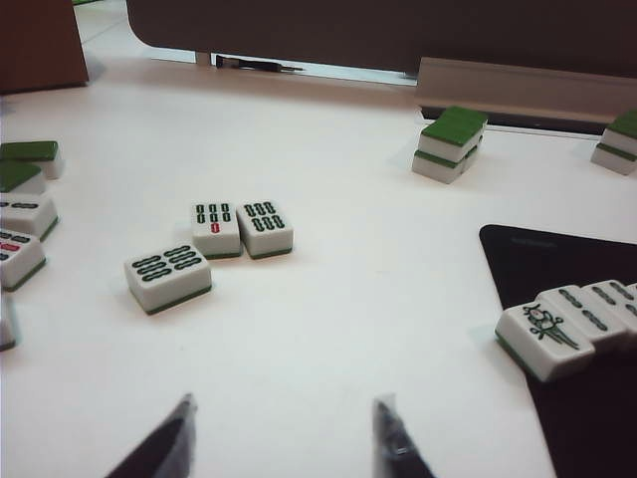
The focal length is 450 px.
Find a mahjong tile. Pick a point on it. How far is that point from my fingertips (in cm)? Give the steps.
Where the fingertips would meet: pixel (282, 421), depth ≈ 9.5 cm
Mahjong tile: pixel (164, 278), depth ≈ 27.0 cm
Ahead = object depth − fingertip depth = 27.0 − 9.5 = 17.5 cm
Right of the fingertips ≈ -8.8 cm
Down from the fingertips ≈ -1.5 cm
Distance = √(ahead² + right² + down²) = √(17.5² + (-8.8)² + (-1.5)²) = 19.6 cm
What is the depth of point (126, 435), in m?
0.213
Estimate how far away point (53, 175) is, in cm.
38.6
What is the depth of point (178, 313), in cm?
27.8
